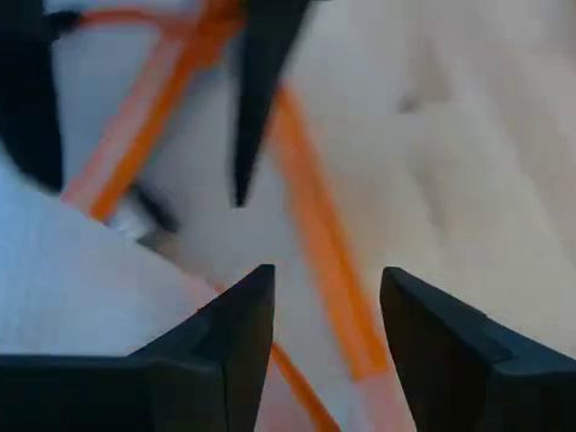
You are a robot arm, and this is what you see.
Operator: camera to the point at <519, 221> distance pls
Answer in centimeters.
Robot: 16.7
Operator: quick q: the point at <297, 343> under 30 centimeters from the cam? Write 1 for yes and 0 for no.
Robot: 1
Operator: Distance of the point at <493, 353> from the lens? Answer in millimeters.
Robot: 60
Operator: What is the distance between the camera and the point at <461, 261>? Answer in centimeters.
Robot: 16.4
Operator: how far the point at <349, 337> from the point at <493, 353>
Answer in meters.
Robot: 0.104
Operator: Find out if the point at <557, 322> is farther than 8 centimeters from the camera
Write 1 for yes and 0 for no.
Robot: 1
